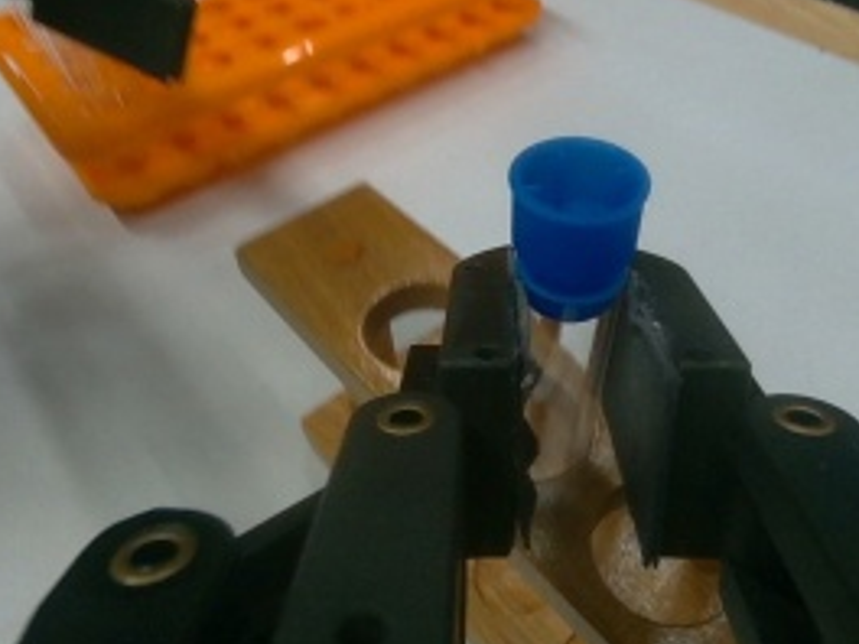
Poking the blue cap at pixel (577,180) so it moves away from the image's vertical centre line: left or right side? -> Left
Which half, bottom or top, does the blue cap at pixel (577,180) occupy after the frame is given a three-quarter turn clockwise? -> Top
